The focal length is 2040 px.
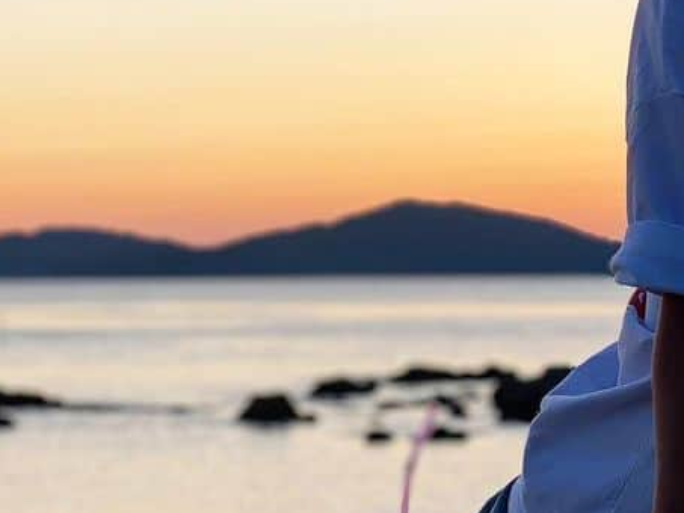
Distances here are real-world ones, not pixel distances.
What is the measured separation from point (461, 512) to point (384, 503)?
219 cm

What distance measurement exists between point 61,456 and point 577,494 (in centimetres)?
3970

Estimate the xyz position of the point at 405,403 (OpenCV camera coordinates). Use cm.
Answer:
(169, 390, 5435)

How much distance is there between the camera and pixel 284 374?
225 feet

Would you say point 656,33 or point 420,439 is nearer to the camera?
point 656,33

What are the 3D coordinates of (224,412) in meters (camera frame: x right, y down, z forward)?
(-2.93, 3.89, 51.35)

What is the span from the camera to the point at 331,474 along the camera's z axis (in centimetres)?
3652

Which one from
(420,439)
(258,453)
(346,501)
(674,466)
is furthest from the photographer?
(258,453)

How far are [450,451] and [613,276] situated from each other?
126 feet

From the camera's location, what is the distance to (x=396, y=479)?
35819 mm

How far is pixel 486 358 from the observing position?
78.6 m

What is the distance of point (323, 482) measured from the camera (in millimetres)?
35119

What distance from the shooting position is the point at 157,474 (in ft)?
123

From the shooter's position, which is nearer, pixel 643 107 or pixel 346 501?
pixel 643 107

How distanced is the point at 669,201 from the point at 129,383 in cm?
6214

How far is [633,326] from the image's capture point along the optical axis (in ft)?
7.78

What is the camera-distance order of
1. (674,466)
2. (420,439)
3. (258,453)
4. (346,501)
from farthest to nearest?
(258,453), (346,501), (420,439), (674,466)

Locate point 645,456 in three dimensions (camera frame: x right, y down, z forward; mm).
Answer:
(350, 231, 2355)

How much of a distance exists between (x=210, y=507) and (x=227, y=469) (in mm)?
6176

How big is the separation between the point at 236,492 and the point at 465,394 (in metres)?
23.1

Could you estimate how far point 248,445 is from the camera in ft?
139

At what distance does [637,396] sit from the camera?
7.71ft

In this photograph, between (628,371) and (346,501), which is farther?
(346,501)
